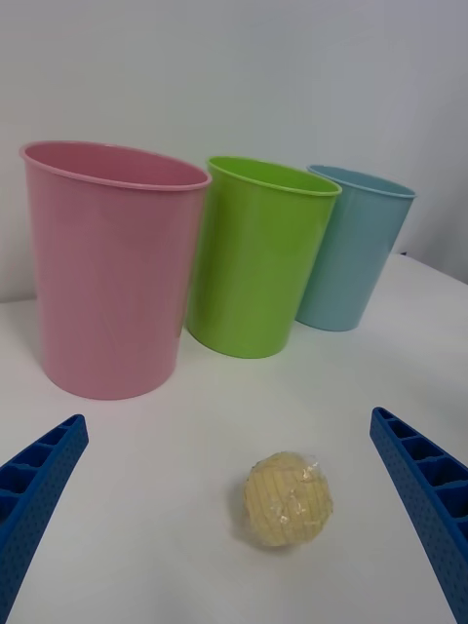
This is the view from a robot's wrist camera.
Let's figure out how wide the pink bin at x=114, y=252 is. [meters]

0.140 m

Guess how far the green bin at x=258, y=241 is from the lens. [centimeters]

42.2 cm

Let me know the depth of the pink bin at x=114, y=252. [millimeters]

313 mm

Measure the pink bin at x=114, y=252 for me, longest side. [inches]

10.5 in

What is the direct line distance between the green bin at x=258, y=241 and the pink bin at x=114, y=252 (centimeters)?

16.9 cm

